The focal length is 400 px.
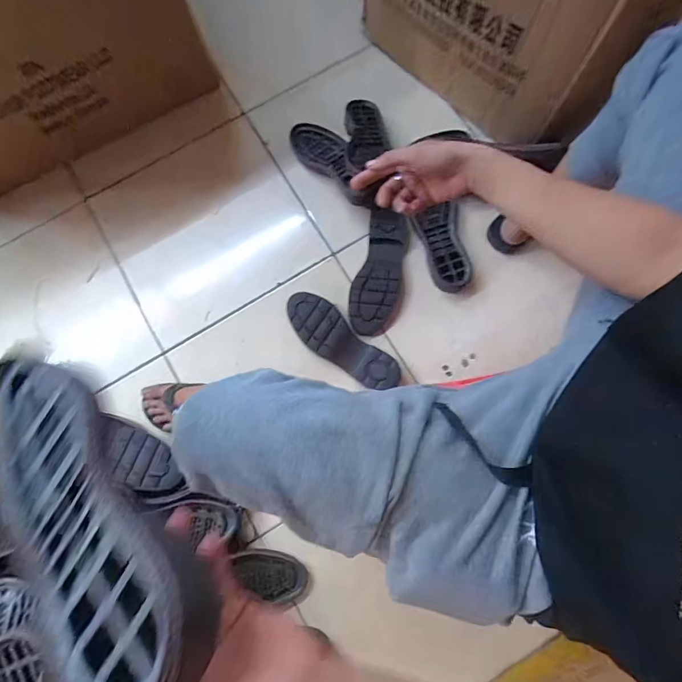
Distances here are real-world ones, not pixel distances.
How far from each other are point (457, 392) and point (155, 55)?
992 mm

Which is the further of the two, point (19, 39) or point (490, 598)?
point (19, 39)

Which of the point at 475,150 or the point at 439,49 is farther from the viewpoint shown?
the point at 439,49

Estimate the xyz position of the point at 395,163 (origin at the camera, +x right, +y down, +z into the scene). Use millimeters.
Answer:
(62, -202, 454)

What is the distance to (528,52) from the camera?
0.67m

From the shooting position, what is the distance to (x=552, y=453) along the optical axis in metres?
0.34

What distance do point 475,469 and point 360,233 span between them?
604 mm

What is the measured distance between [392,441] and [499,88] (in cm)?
77.1

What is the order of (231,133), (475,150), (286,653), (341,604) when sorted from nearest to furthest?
(286,653) → (475,150) → (341,604) → (231,133)

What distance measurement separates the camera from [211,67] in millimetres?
889

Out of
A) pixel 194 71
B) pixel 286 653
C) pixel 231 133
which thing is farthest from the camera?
pixel 231 133

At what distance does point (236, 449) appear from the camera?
32.0 cm

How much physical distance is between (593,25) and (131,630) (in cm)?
94.5

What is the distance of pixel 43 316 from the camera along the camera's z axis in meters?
0.89

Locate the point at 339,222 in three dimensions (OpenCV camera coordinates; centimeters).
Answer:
(-0.3, -25.1, 84.6)

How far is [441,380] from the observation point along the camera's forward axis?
0.78 m

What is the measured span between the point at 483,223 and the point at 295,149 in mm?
441

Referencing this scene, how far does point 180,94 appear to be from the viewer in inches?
38.33

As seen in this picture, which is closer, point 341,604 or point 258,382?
point 258,382

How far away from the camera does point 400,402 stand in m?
0.39

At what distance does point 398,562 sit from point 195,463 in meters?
0.19

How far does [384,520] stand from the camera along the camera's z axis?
0.33m

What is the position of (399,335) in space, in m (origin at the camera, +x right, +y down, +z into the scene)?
(0.116, -0.012, 0.790)
